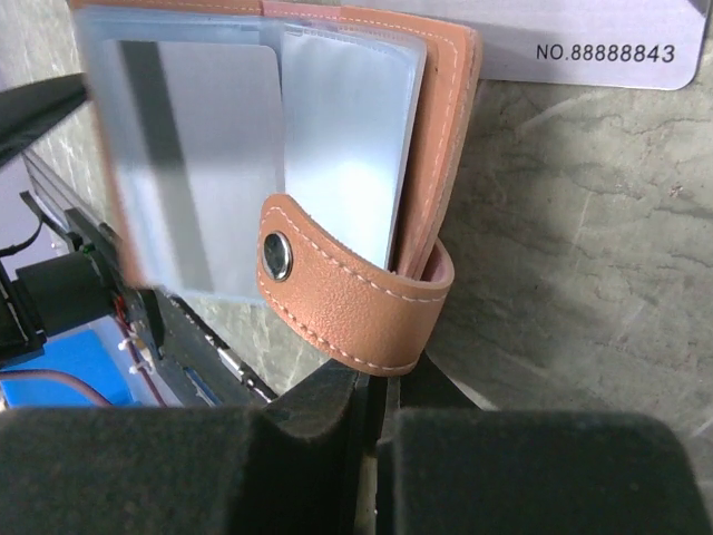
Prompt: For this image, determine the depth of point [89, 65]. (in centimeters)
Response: 14.9 cm.

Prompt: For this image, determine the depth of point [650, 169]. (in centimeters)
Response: 8.0 cm.

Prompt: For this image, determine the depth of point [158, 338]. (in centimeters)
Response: 40.4 cm.

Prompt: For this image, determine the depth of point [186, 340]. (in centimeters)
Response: 36.2 cm.

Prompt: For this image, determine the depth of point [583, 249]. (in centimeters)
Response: 9.6 cm.

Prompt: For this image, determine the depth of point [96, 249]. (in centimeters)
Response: 44.5 cm.

